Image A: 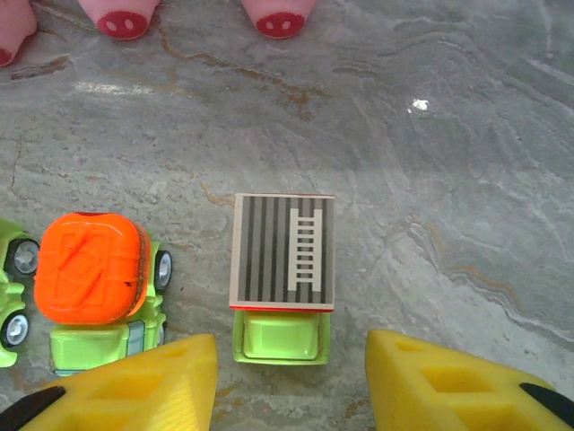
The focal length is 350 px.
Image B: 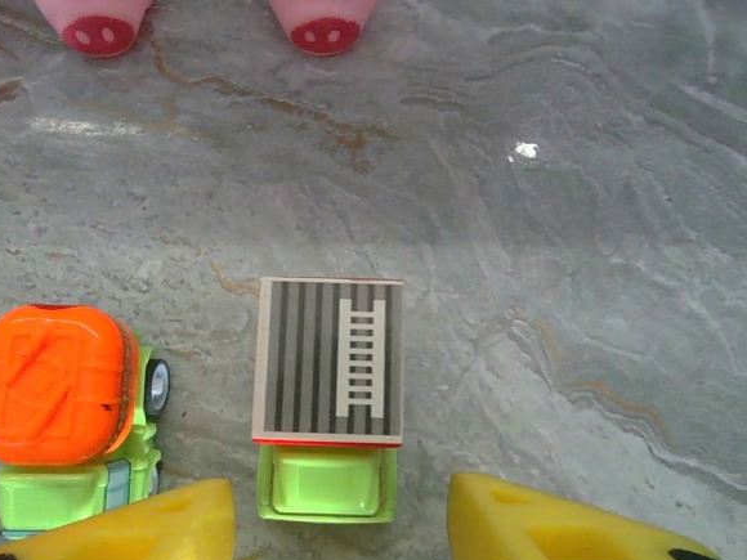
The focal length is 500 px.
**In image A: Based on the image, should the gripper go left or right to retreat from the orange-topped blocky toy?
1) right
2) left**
1

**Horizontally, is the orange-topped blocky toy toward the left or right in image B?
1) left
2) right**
1

